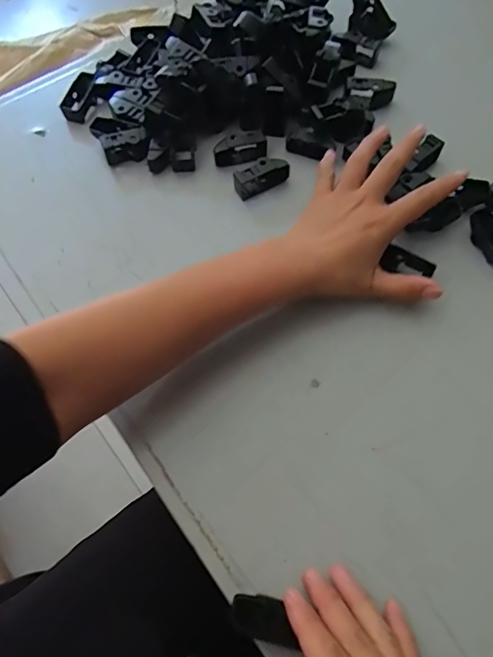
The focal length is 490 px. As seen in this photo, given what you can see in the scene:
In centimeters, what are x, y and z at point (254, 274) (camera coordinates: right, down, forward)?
(0.5, -3.6, 33.1)

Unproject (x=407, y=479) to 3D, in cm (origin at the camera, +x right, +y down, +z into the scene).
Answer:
(11.2, 10.5, 33.9)

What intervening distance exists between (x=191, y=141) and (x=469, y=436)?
13.68 inches

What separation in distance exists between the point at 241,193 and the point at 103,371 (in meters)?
0.22

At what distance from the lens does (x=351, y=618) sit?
0.904 feet

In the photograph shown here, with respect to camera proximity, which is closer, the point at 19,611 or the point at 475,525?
the point at 475,525

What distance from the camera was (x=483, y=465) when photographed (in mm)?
335

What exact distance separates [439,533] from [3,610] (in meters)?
0.38

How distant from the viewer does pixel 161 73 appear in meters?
0.44

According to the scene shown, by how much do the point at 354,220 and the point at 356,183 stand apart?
0.04 m

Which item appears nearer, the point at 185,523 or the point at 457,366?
the point at 185,523

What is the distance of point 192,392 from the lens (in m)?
0.36

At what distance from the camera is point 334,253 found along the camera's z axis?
1.154 ft

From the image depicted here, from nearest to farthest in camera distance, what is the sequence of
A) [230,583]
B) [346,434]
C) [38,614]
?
[230,583]
[346,434]
[38,614]

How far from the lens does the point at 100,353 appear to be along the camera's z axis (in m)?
0.29

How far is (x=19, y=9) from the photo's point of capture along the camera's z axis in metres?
1.70

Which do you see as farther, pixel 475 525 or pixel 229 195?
pixel 229 195

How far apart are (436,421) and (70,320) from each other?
0.852 ft

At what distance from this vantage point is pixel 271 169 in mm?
429

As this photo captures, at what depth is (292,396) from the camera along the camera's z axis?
1.188ft

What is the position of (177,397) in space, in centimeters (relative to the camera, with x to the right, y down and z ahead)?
(-5.1, 5.2, 36.4)

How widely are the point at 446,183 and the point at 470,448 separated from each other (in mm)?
197

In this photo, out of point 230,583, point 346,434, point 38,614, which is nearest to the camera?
point 230,583
